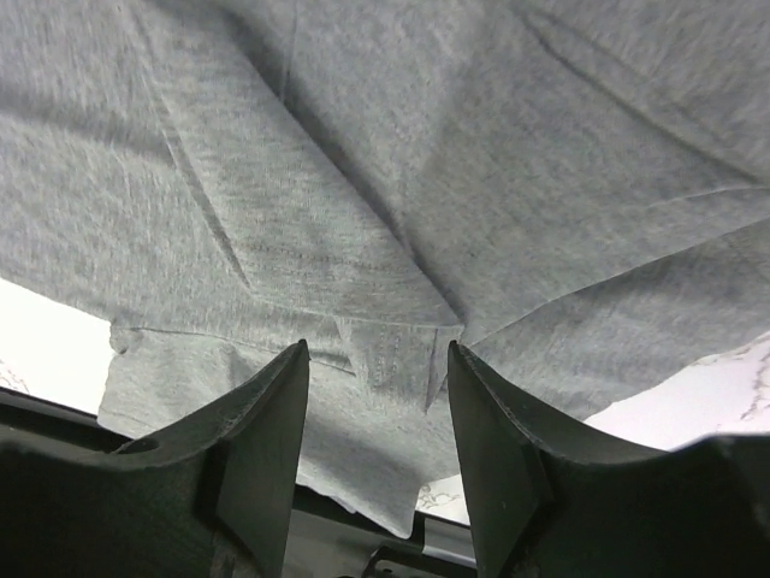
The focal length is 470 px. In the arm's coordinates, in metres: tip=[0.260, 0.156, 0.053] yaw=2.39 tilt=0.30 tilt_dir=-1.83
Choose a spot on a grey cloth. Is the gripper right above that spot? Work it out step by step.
Grey cloth: at (378, 181)
Where the gripper would land: (389, 298)
Gap right in the image ≈ -0.004 m
Gap up in the image ≈ 0.043 m
Image right, in the arm's axes = (cos(yaw), sin(yaw)) = (cos(2.39), sin(2.39)) = (-0.731, 0.683)
Image up, in the arm's axes = (-sin(yaw), cos(yaw)) = (-0.683, -0.731)
Move = gap right * image right + gap up * image up = -0.004 * (-0.731, 0.683) + 0.043 * (-0.683, -0.731) = (-0.026, -0.034) m
Goal = tip + move = (0.260, 0.156) + (-0.026, -0.034) = (0.234, 0.122) m
Length of the move = sqrt((-0.026)^2 + (-0.034)^2) = 0.043 m
Lined up (within 0.02 m)? 0.043 >= 0.02, so no
